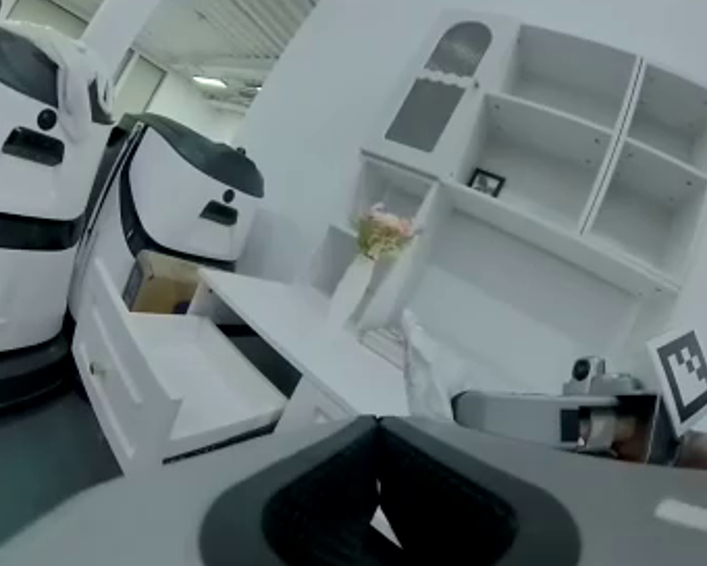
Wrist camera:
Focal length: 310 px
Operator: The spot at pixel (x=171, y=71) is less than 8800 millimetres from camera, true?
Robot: Yes
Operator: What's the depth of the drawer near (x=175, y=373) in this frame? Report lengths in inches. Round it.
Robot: Maybe 26 inches.
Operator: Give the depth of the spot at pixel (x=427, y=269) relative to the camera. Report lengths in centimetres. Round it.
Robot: The depth is 112 centimetres.
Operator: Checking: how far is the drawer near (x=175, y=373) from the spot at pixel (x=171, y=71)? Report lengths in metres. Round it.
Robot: 7.08 metres
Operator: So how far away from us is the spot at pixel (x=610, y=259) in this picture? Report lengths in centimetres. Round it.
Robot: It's 65 centimetres away.
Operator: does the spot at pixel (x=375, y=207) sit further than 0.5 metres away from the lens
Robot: Yes
